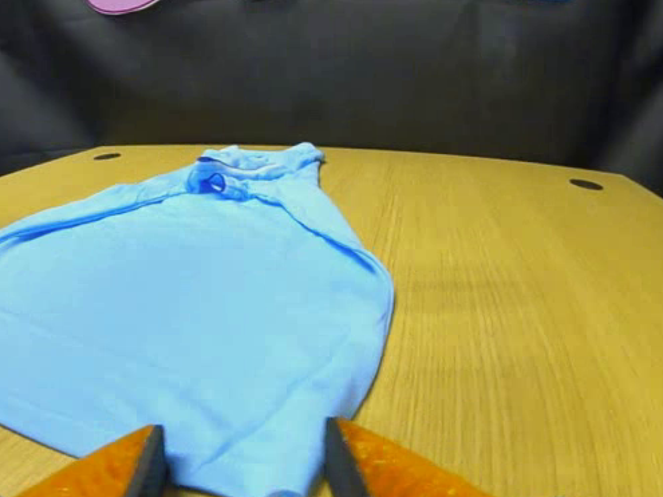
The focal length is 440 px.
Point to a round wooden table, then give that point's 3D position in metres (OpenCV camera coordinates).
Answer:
(592, 320), at (0.182, 0.054, 0.251)

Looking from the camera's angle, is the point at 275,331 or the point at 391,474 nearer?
the point at 391,474

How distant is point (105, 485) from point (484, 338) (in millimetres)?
208

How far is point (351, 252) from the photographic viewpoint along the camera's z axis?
32.2 cm

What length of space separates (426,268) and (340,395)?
0.517ft

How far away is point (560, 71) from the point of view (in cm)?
65.1

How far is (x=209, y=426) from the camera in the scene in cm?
16.2

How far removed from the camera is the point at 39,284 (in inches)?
10.16

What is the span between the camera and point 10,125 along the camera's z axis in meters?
0.802

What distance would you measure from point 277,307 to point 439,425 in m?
0.129

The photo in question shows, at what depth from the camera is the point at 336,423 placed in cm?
14.4

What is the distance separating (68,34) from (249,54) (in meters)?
0.443

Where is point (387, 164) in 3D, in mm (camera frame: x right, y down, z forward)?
(91, -147, 655)

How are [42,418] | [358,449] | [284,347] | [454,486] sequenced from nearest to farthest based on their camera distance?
[454,486], [358,449], [42,418], [284,347]

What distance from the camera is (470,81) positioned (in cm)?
69.3

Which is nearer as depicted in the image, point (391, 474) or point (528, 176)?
point (391, 474)

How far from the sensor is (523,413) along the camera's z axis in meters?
0.176

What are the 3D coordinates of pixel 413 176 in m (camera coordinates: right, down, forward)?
(0.117, -0.113, 0.589)
